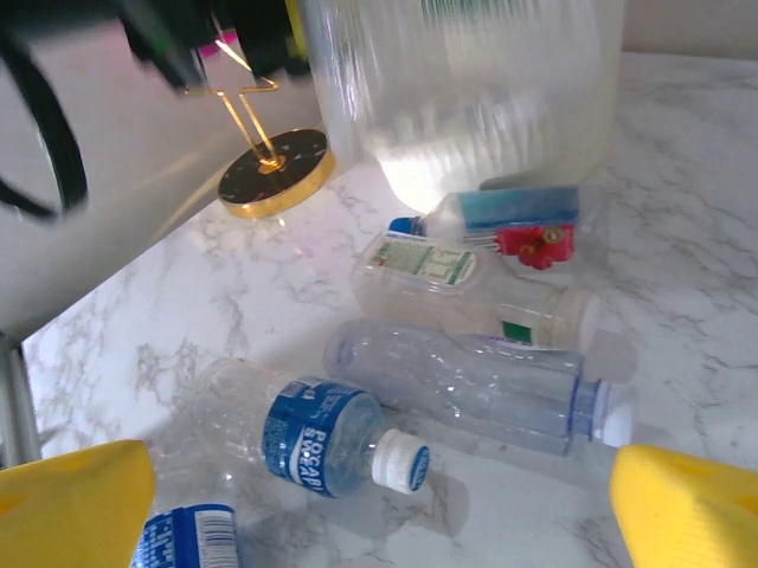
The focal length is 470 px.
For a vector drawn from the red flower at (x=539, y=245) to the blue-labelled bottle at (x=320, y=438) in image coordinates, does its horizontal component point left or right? left
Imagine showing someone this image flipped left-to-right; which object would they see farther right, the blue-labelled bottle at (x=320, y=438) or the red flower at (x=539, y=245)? the blue-labelled bottle
